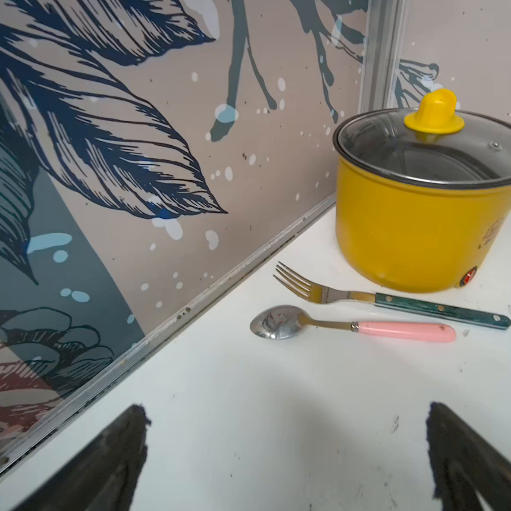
[request] Say whether the pink-handled spoon located at x=356, y=327 is left of the gripper. True or false?
[reply] false
[request] sideways move needed to align with the fork located at x=388, y=298? Give it in millimetres. Positive means left.
[reply] -100
[request] Approach-axis distance from fingertips to the pink-handled spoon located at x=356, y=327, please. Give it in millimetres.
[reply] 144
[request] How far forward, along the gripper's axis, is the fork located at x=388, y=298 from the tips of the jaws? Give it in millimetres.
[reply] 168
